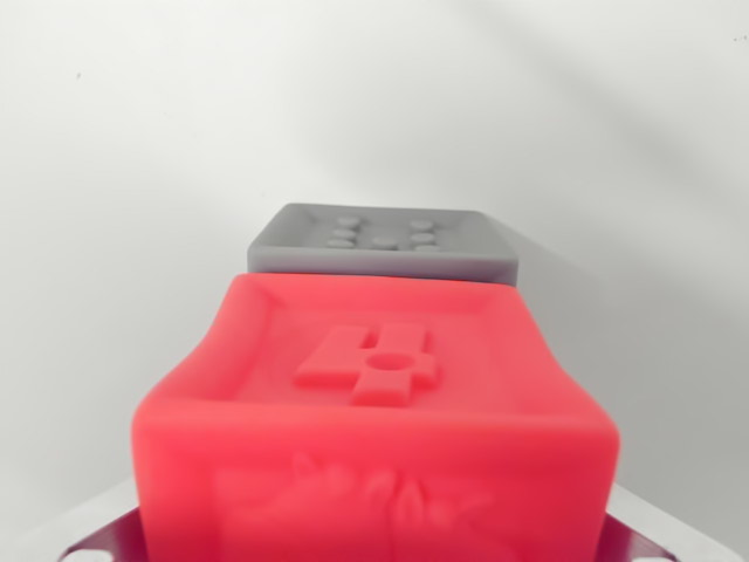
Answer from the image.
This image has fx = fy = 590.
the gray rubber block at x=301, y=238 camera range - 13 cm
